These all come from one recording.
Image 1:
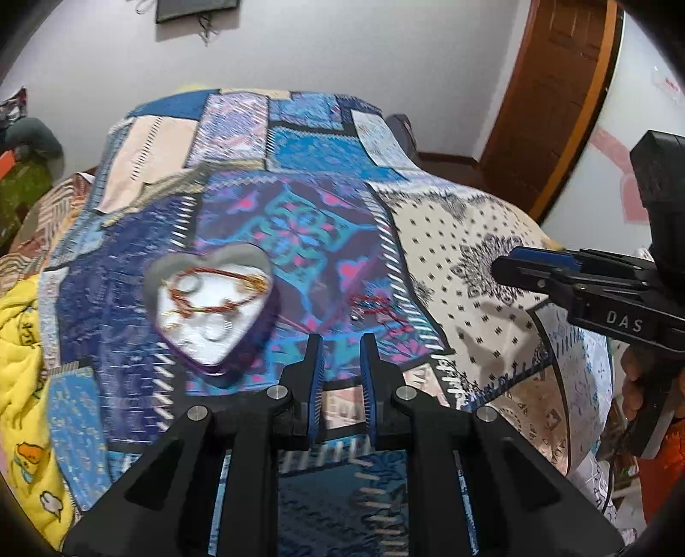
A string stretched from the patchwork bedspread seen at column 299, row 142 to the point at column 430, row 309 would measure 0.48m.
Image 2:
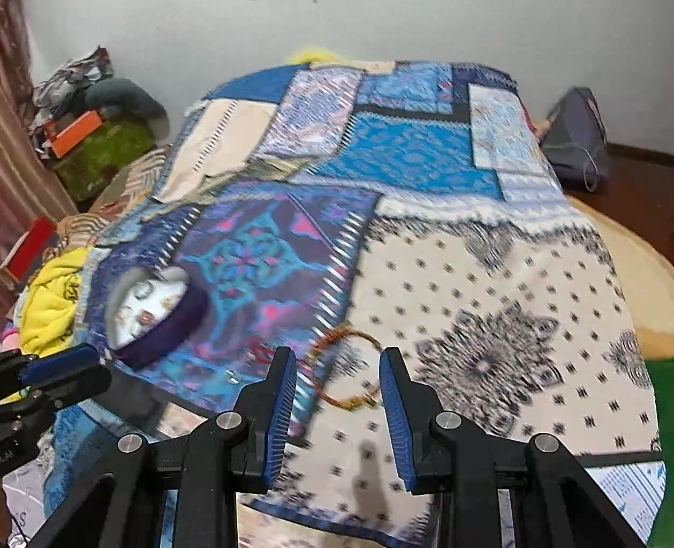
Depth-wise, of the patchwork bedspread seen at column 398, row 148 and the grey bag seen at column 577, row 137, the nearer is the patchwork bedspread.
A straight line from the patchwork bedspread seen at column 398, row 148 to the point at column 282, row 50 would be 1.09m long.
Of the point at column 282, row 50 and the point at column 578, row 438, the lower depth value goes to the point at column 578, row 438.
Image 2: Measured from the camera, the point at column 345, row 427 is 0.20m away.
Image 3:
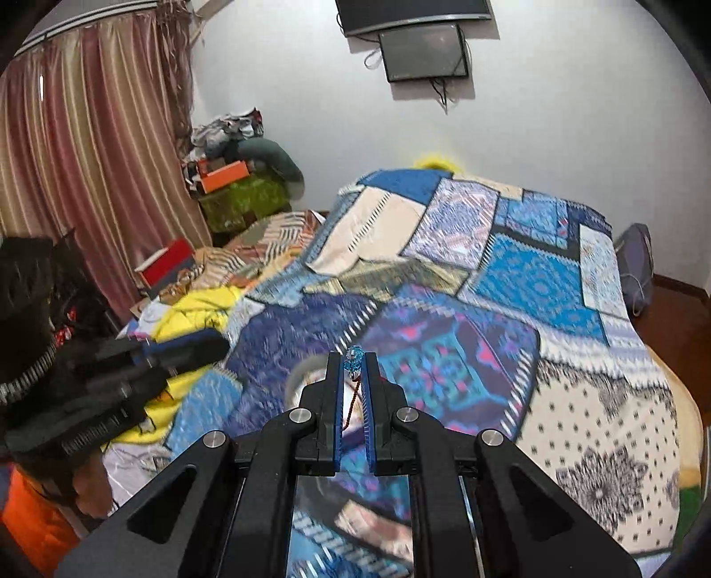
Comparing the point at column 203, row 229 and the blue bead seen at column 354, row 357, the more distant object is the point at column 203, row 229.
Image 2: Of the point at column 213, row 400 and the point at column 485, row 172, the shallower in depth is the point at column 213, row 400.
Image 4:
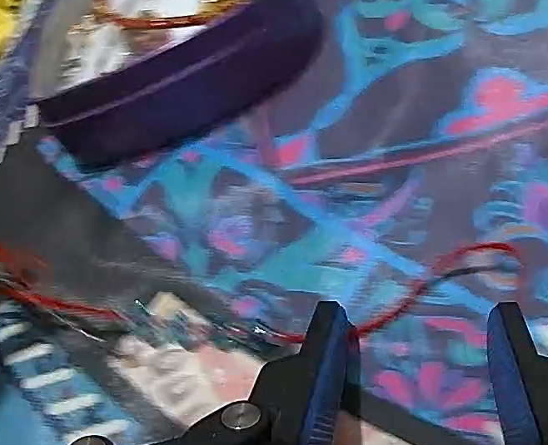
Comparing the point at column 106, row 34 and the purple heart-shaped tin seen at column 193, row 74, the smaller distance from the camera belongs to the purple heart-shaped tin seen at column 193, row 74.
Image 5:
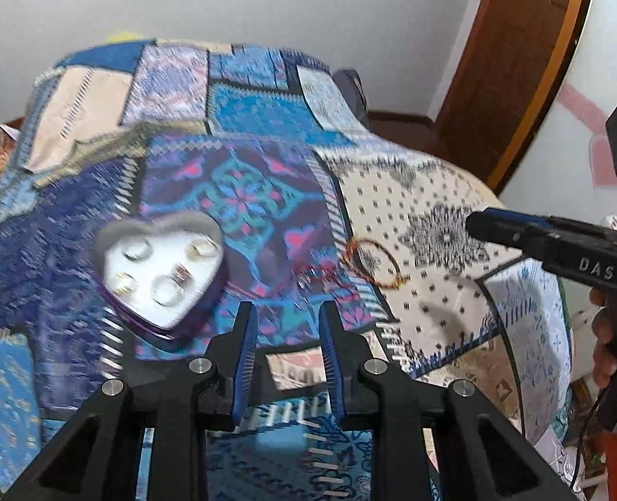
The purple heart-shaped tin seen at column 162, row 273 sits 0.18m from the camera.
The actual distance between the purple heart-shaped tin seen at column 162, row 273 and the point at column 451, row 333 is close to 0.24m.
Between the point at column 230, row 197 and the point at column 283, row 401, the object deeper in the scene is the point at column 230, row 197.
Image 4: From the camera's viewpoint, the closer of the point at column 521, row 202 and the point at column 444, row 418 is the point at column 444, row 418.
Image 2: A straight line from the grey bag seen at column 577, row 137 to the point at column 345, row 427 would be 1.38m long.
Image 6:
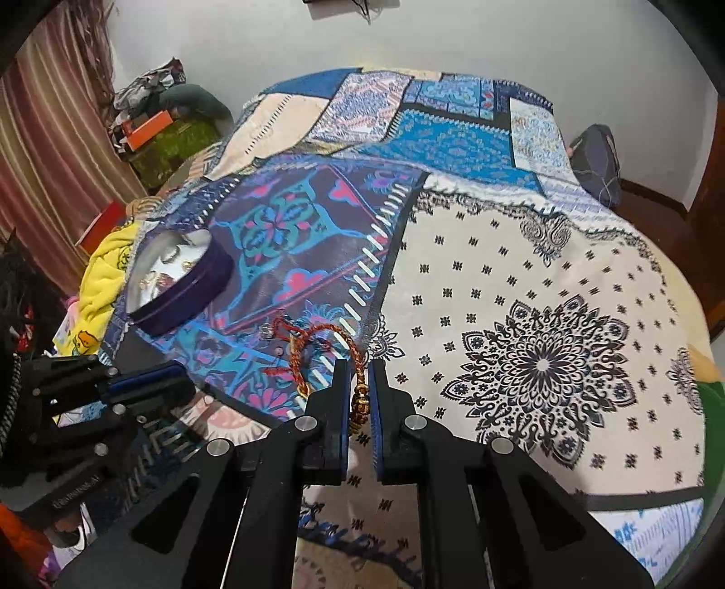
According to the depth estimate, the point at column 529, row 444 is 0.09m from the camera.
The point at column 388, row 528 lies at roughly 0.10m from the camera.
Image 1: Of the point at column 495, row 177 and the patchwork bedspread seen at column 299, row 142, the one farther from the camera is the point at column 495, row 177.
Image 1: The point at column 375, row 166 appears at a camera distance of 0.52m.
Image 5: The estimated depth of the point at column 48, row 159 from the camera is 0.31m.
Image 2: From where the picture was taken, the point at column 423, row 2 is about 0.95m away.
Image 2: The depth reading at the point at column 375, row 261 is 0.27m.
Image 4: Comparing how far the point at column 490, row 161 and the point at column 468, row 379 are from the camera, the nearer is the point at column 468, row 379.
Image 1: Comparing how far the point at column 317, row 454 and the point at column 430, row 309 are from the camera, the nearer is the point at column 317, row 454.
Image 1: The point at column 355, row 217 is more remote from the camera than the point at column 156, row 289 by 0.11m.
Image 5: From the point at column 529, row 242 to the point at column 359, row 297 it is 0.14m.
